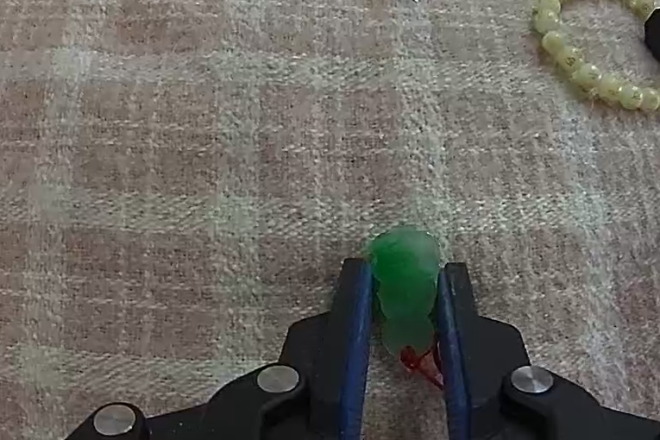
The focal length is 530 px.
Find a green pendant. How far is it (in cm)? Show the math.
Pixel: (405, 261)
Endpoints: (398, 227), (421, 353)
Size in the image = √((421 - 398)² + (353 - 227)²) = 128 px
Actual size ≈ 3.0 cm
Depth = focal length · actual size / size in the image = 530 · 3.0 / 128 = 12.4 cm
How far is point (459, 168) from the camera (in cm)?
13.8
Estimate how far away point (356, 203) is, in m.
0.128
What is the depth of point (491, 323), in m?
0.096
